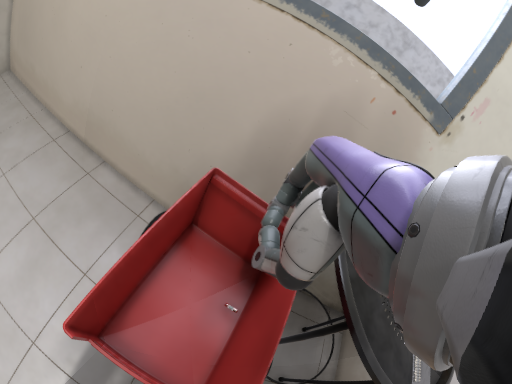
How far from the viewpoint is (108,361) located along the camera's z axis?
0.40 meters

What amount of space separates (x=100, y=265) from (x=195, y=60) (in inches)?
26.70

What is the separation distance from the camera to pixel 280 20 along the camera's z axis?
366mm

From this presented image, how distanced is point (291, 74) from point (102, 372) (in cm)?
92.0

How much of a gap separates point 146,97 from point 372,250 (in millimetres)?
703

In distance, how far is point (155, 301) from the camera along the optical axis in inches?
9.38

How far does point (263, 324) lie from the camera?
0.21 metres

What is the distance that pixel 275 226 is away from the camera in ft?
0.55

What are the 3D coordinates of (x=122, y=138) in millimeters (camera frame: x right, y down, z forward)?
(-495, -199, 708)

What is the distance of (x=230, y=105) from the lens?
51.9cm

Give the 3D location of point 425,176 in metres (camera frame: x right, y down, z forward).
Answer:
(0.057, -0.005, 0.060)

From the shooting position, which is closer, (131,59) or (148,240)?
(148,240)

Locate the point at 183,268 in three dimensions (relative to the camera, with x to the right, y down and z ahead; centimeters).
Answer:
(-10.1, 10.7, 28.7)

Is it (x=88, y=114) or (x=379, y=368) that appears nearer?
(x=379, y=368)

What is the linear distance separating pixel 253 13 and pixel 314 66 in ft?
0.59

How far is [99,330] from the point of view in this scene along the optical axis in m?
0.17

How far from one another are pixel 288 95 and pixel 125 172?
720mm

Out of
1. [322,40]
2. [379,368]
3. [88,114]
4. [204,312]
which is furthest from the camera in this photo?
[88,114]

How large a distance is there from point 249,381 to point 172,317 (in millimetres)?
137

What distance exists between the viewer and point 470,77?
274 mm

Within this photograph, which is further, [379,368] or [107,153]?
[107,153]

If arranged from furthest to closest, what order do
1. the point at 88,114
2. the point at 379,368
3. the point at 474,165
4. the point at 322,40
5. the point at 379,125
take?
the point at 88,114 → the point at 379,125 → the point at 322,40 → the point at 379,368 → the point at 474,165

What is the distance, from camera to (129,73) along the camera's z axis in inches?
21.34
